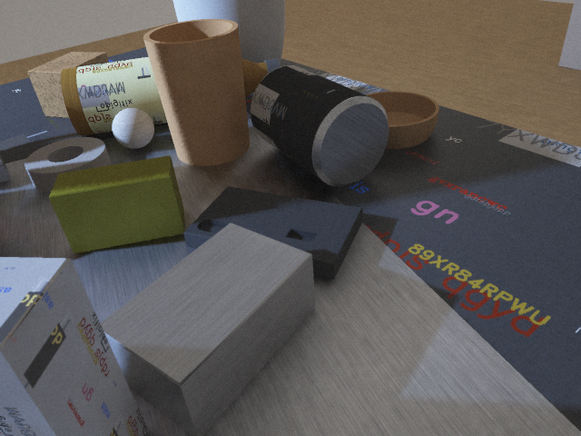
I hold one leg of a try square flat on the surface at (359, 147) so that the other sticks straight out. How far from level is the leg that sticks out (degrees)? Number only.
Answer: 0
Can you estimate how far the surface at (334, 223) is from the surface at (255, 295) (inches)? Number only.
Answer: 4
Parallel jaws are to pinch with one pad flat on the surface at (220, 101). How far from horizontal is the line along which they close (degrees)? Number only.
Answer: 2
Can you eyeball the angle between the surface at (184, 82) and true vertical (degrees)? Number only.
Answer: 2
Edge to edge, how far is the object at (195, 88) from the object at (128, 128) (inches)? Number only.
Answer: 1
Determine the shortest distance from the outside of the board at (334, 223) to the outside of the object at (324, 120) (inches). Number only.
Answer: 1
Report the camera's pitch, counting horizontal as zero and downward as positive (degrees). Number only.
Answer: 35
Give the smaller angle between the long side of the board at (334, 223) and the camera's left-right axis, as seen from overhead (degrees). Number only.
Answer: 23
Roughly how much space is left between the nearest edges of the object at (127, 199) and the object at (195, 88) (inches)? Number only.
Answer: 3
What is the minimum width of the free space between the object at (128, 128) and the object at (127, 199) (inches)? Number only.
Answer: 5
